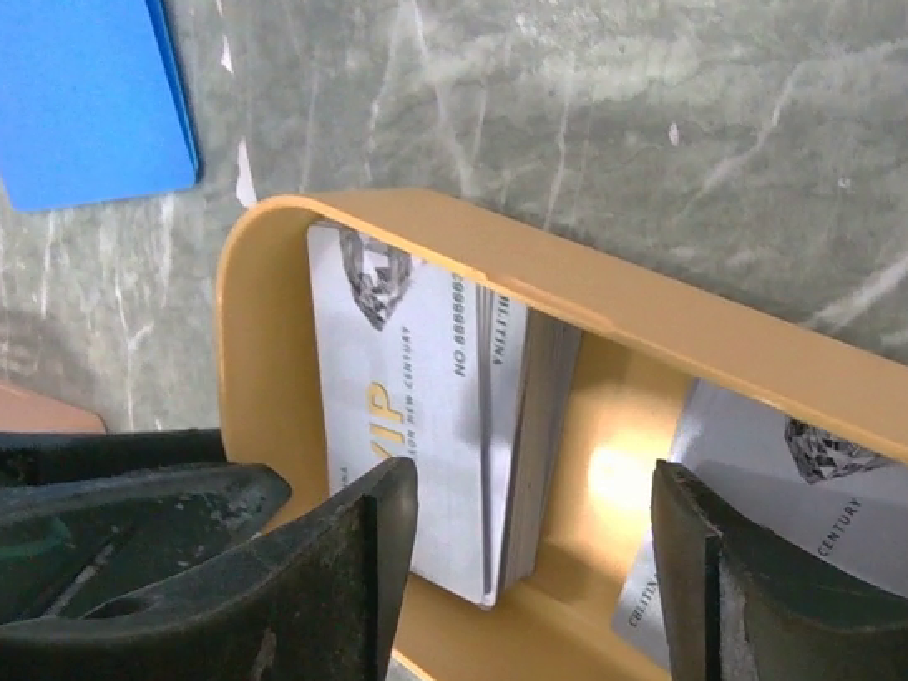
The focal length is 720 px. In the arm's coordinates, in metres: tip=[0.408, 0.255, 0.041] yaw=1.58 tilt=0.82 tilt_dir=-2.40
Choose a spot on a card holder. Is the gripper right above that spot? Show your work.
Card holder: pixel (530, 663)
Spot straight below the gripper: (603, 439)
Offset right in the picture ≈ -0.009 m
Offset up in the picture ≈ -0.056 m
Picture right, in the arm's axes = (cos(yaw), sin(yaw)) = (cos(1.58), sin(1.58)) = (-0.009, 1.000)
Picture up, in the arm's axes = (-sin(yaw), cos(yaw)) = (-1.000, -0.009)
Move = offset right * picture right + offset up * picture up = -0.009 * (-0.009, 1.000) + (-0.056) * (-1.000, -0.009) = (0.056, -0.008) m
Goal = tip + move = (0.408, 0.255) + (0.056, -0.008) = (0.464, 0.247) m
Distance to move = sqrt(0.056^2 + (-0.008)^2) = 0.057 m
Lined up (within 0.02 m)? 0.057 >= 0.02, so no
